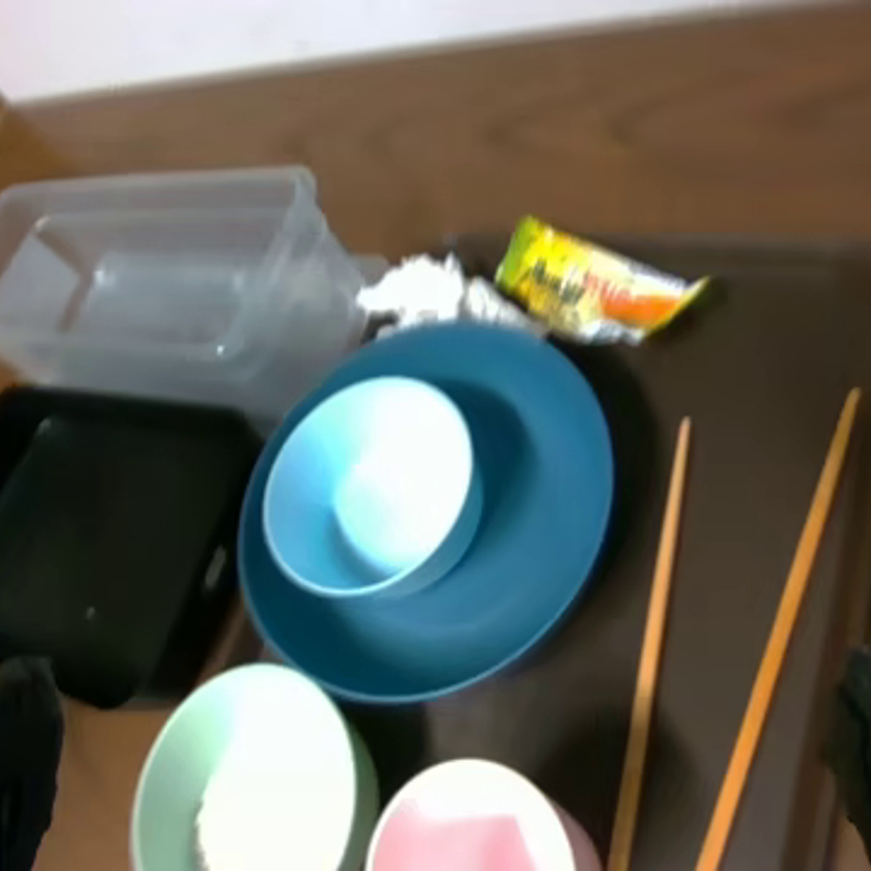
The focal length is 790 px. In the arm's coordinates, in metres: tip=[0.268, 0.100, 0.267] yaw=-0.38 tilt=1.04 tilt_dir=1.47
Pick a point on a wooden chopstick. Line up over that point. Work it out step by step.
Wooden chopstick: at (753, 724)
Going straight down, the gripper lands at: (722, 853)
Gap right in the image ≈ 0.021 m
Gap up in the image ≈ 0.046 m
Image right, in the arm's axes = (cos(yaw), sin(yaw)) = (cos(-0.38), sin(-0.38)) = (0.929, -0.371)
Image up, in the arm's axes = (-sin(yaw), cos(yaw)) = (0.371, 0.929)
Move = gap right × image right + gap up × image up = 0.021 × (0.929, -0.371) + 0.046 × (0.371, 0.929) = (0.037, 0.035) m
Goal = tip + move = (0.268, 0.100) + (0.037, 0.035) = (0.305, 0.135) m
Length of the move = √(0.037² + 0.035²) = 0.051 m
Already lined up (within 0.02 m)? 0.051 ≥ 0.02, so no
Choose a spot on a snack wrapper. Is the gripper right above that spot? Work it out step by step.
Snack wrapper: at (601, 298)
Going straight down, the gripper lands at: (722, 853)
Gap right in the image ≈ -0.013 m
Gap up in the image ≈ 0.274 m
Image right, in the arm's axes = (cos(yaw), sin(yaw)) = (cos(-0.38), sin(-0.38)) = (0.929, -0.371)
Image up, in the arm's axes = (-sin(yaw), cos(yaw)) = (0.371, 0.929)
Move = gap right × image right + gap up × image up = -0.013 × (0.929, -0.371) + 0.274 × (0.371, 0.929) = (0.090, 0.259) m
Goal = tip + move = (0.268, 0.100) + (0.090, 0.259) = (0.358, 0.359) m
Length of the move = √(0.090² + 0.259²) = 0.274 m
Lined up (within 0.02 m)? 0.274 ≥ 0.02, so no
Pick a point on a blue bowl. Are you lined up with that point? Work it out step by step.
Blue bowl: at (376, 482)
Going straight down, the gripper lands at: (722, 853)
Gap right in the image ≈ -0.154 m
Gap up in the image ≈ 0.189 m
Image right, in the arm's axes = (cos(yaw), sin(yaw)) = (cos(-0.38), sin(-0.38)) = (0.929, -0.371)
Image up, in the arm's axes = (-sin(yaw), cos(yaw)) = (0.371, 0.929)
Move = gap right × image right + gap up × image up = -0.154 × (0.929, -0.371) + 0.189 × (0.371, 0.929) = (-0.073, 0.233) m
Goal = tip + move = (0.268, 0.100) + (-0.073, 0.233) = (0.195, 0.333) m
Length of the move = √((-0.073)² + 0.233²) = 0.244 m
Lined up (within 0.02 m)? 0.244 ≥ 0.02, so no
